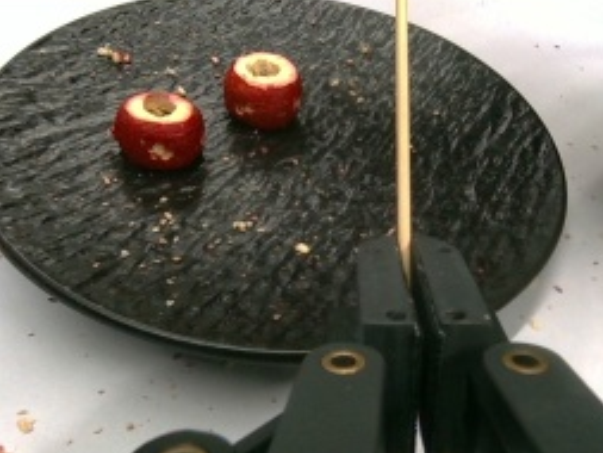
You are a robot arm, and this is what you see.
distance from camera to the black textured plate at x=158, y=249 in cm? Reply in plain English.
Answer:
In this image, the depth of the black textured plate at x=158, y=249 is roughly 15.0 cm.
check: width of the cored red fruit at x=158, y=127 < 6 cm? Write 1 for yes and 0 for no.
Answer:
1
